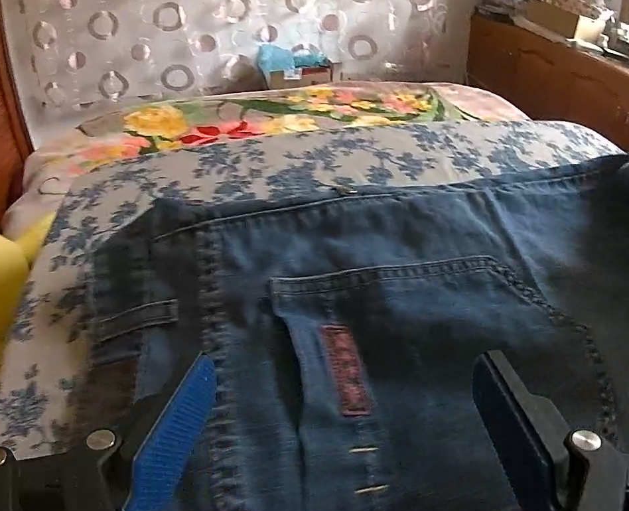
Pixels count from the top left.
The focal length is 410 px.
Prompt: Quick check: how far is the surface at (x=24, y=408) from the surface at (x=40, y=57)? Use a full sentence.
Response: From the surface at (x=24, y=408) to the surface at (x=40, y=57) it is 2129 millimetres.

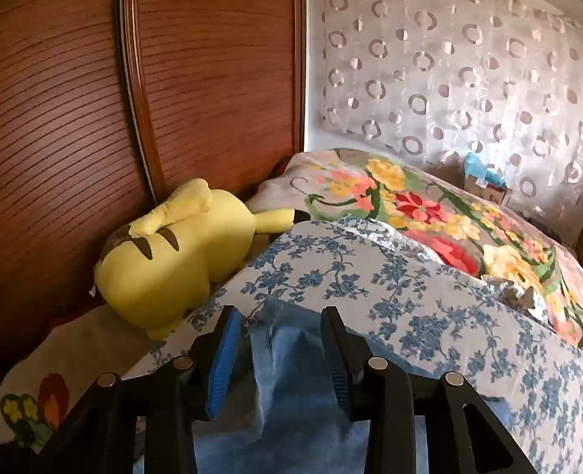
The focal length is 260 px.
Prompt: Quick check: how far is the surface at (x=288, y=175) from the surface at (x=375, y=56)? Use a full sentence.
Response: From the surface at (x=288, y=175) to the surface at (x=375, y=56) it is 1341 millimetres.

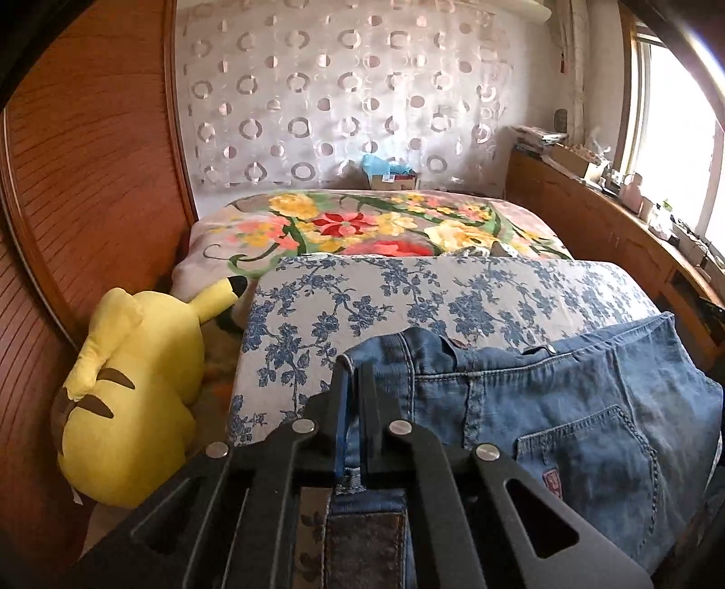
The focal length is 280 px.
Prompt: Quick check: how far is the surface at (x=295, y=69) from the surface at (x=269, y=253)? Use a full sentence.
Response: From the surface at (x=295, y=69) to the surface at (x=269, y=253) it is 1426 millimetres.

